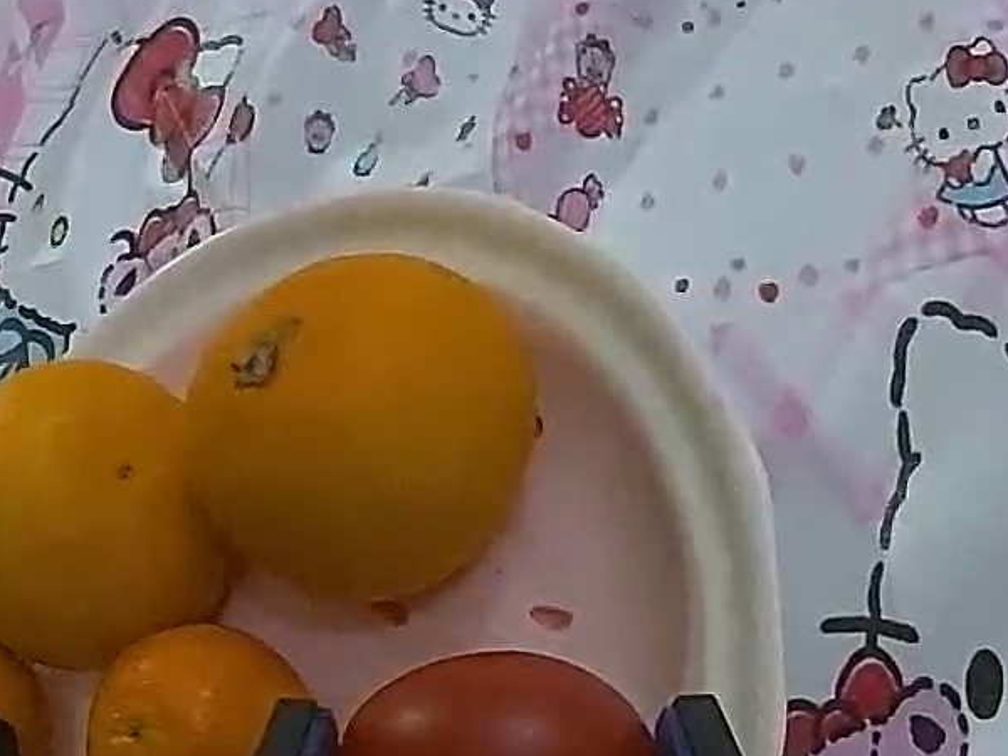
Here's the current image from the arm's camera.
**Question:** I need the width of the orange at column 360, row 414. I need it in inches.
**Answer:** 2.3

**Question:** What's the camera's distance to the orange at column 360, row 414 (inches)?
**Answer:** 6.2

